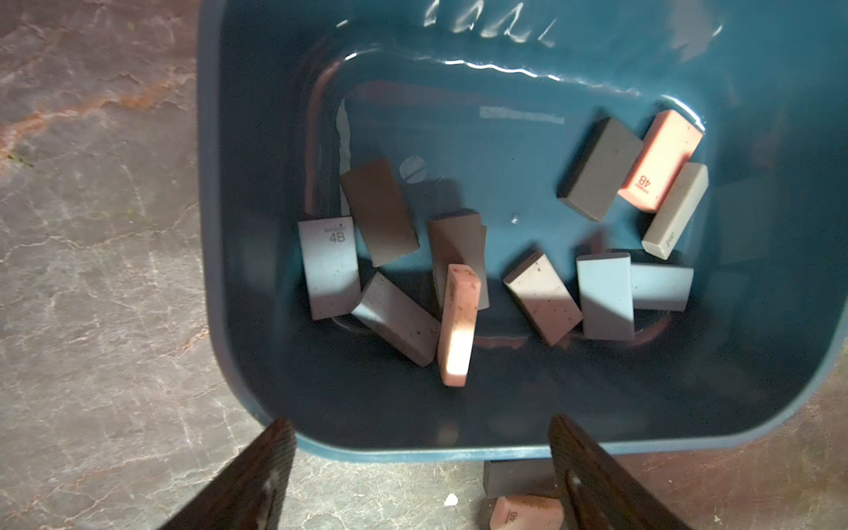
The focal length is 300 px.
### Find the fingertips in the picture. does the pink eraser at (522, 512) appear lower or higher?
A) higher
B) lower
B

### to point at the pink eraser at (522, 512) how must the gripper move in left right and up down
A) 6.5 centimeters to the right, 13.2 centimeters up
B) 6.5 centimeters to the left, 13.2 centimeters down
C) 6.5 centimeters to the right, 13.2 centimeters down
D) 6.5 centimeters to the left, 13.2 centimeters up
C

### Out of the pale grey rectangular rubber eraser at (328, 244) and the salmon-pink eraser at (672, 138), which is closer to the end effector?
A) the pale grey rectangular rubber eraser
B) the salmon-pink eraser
A

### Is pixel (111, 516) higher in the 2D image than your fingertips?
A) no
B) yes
A

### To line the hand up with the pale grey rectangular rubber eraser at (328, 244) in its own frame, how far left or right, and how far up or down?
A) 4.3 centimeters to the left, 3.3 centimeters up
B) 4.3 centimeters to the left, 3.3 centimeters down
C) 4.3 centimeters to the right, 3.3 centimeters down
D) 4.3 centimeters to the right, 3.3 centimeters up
A

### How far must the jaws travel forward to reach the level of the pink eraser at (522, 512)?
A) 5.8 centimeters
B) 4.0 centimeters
B

